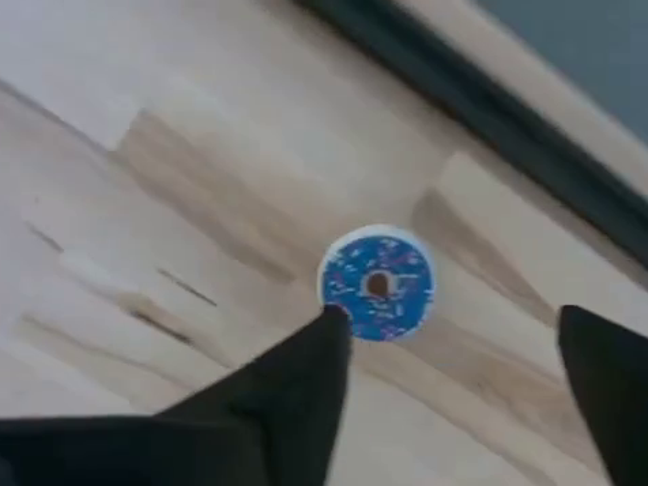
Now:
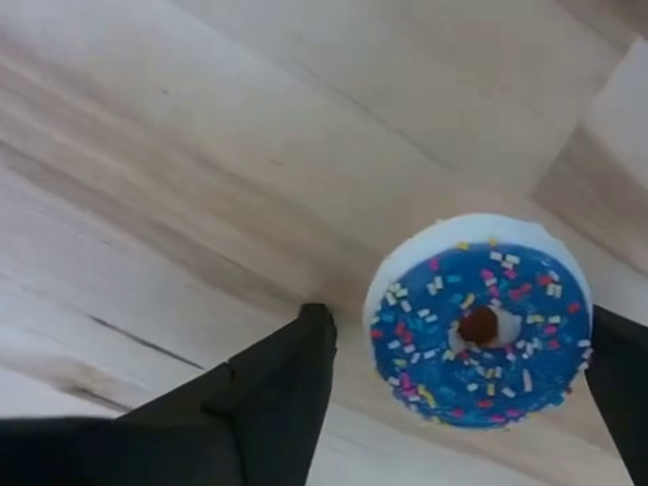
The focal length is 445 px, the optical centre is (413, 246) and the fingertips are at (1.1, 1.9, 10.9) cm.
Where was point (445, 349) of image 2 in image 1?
[358, 289]
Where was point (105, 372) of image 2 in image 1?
[160, 306]
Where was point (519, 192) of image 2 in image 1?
[402, 215]
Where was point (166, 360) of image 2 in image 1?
[199, 300]
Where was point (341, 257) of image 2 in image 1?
[305, 244]
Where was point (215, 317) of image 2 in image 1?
[234, 278]
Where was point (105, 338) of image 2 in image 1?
[165, 284]
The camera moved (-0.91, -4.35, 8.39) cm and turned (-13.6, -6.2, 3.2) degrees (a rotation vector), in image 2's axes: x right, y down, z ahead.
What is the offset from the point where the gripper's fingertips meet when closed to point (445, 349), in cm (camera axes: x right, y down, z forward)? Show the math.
In image 1: (358, 289)
Lens distortion: small
Corrected for the turn = (358, 289) rotated by (13.6, 6.2, -3.2) degrees = (406, 185)
Parallax in y = 185 - 349 = -164 px
Pixels from centre = 185 - 246 = -61 px
Depth = (focal length · move down - pixels from centre · move ahead) / parallax = (445 · (-4.35) - (-61) · 8.39) / (-164) = (-1935.75 - (-511.79)) / (-164) = -1423.96 / (-164) = 8.7 cm
Right of the camera = (x - centre x) · depth / focal length = (445 - 413) · 8.7 / 445 = 0.6 cm
Down from the camera = (y - centre y) · depth / focal length = (349 - 246) · 8.7 / 445 = 2.0 cm
From the fingertips = (right, down, depth) - fingertips = (0.6, 2.0, 8.7) - (1.1, 1.9, 10.9) = (-0.5, 0.1, -2.2) cm
Would closing now pinch that exact spot? yes
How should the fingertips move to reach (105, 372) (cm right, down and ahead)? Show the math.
In image 1: (160, 306)
Lens distortion: small
Corrected for the turn = (160, 306) rotated by (13.6, 6.2, -3.2) degrees = (222, 211)
Parallax in y = 211 - 372 = -161 px
Pixels from centre = 211 - 246 = -35 px
Depth = (focal length · move down - pixels from centre · move ahead) / parallax = (445 · (-4.35) - (-35) · 8.39) / (-161) = (-1935.75 - (-293.65)) / (-161) = -1642.1 / (-161) = 10.2 cm
Right of the camera = (x - centre x) · depth / focal length = (105 - 413) · 10.2 / 445 = -7.1 cm
Down from the camera = (y - centre y) · depth / focal length = (372 - 246) · 10.2 / 445 = 2.9 cm
From the fingertips = (right, down, depth) - fingertips = (-7.1, 2.9, 10.2) - (1.1, 1.9, 10.9) = (-8.2, 1.0, -0.7) cm
Would closing now pinch that exact spot? no
